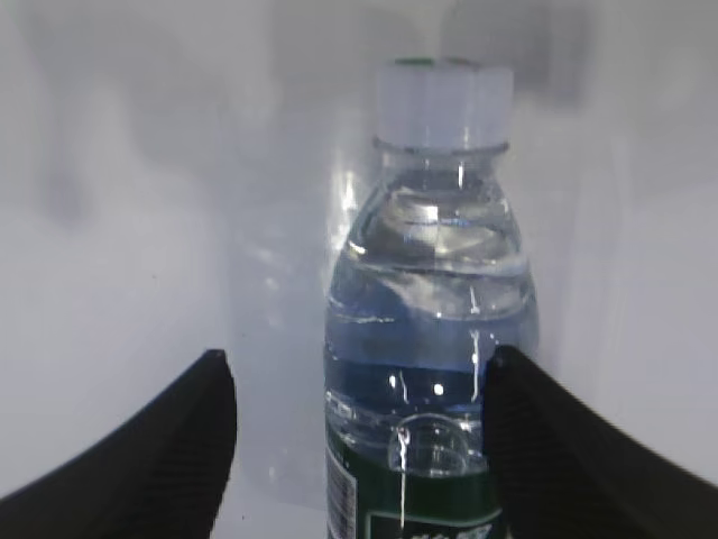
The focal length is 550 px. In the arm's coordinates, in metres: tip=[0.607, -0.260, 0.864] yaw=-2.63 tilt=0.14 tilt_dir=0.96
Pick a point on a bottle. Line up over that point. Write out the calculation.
Bottle: at (432, 326)
Spot straight below the gripper: (376, 235)
Error right in the image ~ 0.018 m
Error up in the image ~ -0.005 m
Image right, in the arm's axes = (cos(yaw), sin(yaw)) = (cos(-2.63), sin(-2.63)) = (-0.872, -0.490)
Image up, in the arm's axes = (-sin(yaw), cos(yaw)) = (0.490, -0.872)
Move = error right * image right + error up * image up = 0.018 * (-0.872, -0.490) + (-0.005) * (0.490, -0.872) = (-0.018, -0.004) m
Goal = tip + move = (0.607, -0.260) + (-0.018, -0.004) = (0.589, -0.264) m
Distance to move = sqrt((-0.018)**2 + (-0.004)**2) = 0.018 m
Lined up to begin with (within 0.02 m)? 0.018 < 0.02, so yes
